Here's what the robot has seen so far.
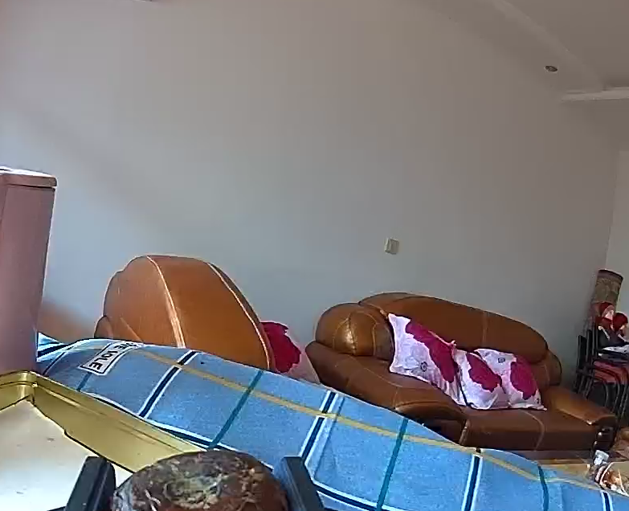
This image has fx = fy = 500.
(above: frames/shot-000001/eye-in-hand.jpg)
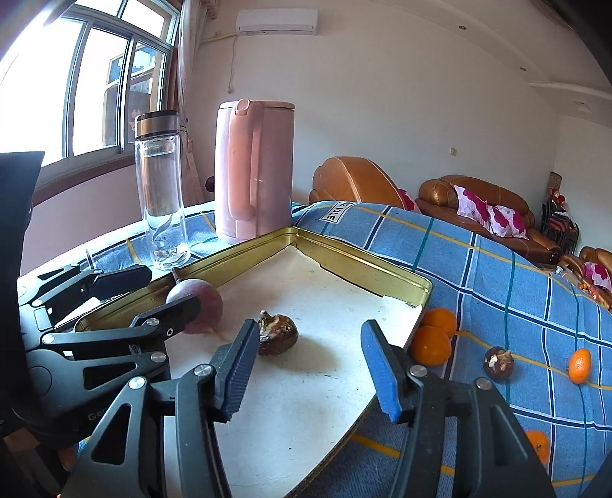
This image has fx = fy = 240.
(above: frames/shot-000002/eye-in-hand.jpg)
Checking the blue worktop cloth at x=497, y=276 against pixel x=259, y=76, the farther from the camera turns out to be pixel x=259, y=76.
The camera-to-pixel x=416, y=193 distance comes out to 2.41 m.
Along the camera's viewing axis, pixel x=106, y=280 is 0.12 m out.
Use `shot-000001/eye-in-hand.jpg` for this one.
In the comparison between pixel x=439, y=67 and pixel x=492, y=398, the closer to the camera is pixel x=492, y=398.
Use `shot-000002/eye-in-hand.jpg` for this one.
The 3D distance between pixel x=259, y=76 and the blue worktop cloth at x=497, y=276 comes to 2.51 m.
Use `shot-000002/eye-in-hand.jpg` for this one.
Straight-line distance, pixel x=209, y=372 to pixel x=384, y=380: 0.07 m.
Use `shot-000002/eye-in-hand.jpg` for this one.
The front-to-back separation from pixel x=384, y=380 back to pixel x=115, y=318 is 0.07 m.
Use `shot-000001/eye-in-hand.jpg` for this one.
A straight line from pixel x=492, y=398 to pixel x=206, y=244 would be 1.77 m long.
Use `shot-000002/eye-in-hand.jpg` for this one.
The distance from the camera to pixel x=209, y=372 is 0.07 m.
